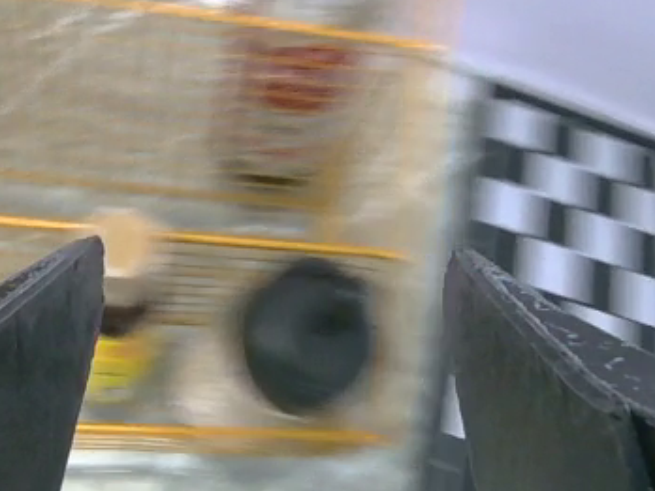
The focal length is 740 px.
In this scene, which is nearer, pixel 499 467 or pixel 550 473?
pixel 550 473

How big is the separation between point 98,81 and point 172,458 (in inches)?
9.64

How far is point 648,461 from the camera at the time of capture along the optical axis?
6.6 centimetres

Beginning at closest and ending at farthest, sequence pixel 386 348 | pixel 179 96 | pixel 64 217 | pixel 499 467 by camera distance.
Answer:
pixel 499 467 → pixel 386 348 → pixel 64 217 → pixel 179 96

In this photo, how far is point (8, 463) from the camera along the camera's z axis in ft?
0.346

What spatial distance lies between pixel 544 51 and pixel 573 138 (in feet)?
0.224

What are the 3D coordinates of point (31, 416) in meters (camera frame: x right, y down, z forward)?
(-0.045, 0.026, 0.113)

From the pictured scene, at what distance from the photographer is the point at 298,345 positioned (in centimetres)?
29.4

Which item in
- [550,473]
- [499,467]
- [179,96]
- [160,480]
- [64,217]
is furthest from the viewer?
[179,96]

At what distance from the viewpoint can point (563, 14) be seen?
19.87 inches

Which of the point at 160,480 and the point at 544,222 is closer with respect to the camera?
the point at 160,480

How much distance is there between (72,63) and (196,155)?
0.349 ft

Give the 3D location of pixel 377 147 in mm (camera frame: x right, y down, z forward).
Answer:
(35, -70, 525)

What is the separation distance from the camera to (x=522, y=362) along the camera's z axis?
0.329 feet

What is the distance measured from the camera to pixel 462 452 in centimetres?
44.0

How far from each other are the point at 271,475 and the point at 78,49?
0.302 meters

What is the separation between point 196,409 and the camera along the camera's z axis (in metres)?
0.356

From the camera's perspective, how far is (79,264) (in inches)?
5.32

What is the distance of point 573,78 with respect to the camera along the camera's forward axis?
557 mm

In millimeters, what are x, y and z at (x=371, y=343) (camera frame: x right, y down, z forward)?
(18, 40, 312)

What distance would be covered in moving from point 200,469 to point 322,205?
0.579ft

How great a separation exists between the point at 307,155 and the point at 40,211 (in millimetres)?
171

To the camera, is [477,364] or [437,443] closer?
[477,364]
